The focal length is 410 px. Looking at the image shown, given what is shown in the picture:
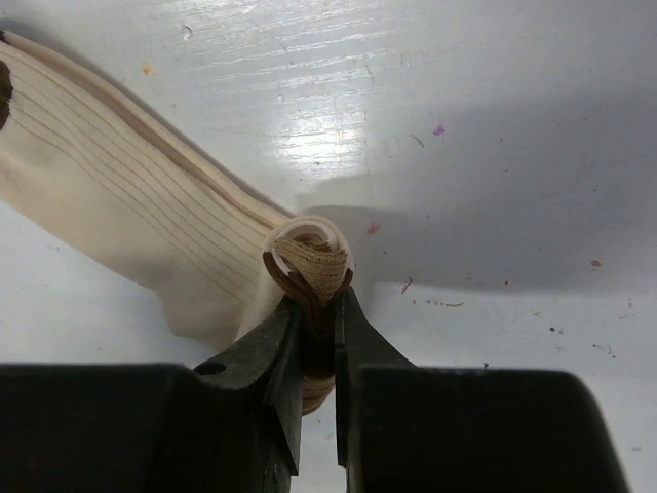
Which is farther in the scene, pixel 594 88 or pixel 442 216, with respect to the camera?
pixel 442 216

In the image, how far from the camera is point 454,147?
12.0 centimetres

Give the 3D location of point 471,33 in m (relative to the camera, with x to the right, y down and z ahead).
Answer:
(0.034, -0.054, 0.102)

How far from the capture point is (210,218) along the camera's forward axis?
0.159 metres

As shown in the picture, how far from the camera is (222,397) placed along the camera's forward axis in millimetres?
42

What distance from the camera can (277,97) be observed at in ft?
0.410

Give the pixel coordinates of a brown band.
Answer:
(134,217)

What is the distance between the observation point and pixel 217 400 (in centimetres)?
4.0

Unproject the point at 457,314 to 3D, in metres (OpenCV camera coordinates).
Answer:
(0.046, 0.027, 0.155)

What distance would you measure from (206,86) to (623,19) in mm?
114

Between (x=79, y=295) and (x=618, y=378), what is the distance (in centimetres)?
25.6

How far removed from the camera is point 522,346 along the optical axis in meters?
0.155

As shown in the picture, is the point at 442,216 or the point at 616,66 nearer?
the point at 616,66

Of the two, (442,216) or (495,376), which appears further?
(442,216)

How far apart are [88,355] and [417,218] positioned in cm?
23.1

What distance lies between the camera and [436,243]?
14.0 cm

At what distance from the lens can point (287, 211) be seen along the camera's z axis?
14.8 cm

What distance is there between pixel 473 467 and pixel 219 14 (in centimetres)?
12.8
